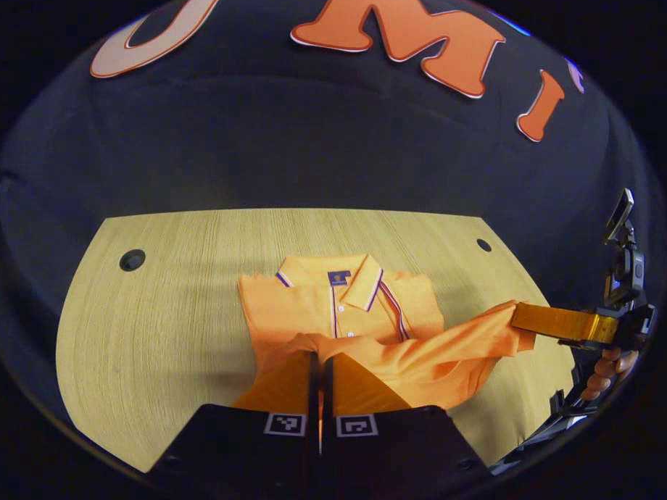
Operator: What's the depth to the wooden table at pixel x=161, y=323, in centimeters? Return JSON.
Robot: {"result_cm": 24.8}
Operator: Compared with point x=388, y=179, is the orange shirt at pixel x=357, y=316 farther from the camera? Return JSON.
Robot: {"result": false}
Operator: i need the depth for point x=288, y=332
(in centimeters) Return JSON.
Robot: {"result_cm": 28.5}
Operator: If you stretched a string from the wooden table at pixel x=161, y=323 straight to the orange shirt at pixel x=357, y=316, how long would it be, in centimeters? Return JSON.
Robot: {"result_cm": 29.2}
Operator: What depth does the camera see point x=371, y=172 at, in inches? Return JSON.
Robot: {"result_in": 16.8}
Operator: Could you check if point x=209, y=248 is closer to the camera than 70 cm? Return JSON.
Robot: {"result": true}
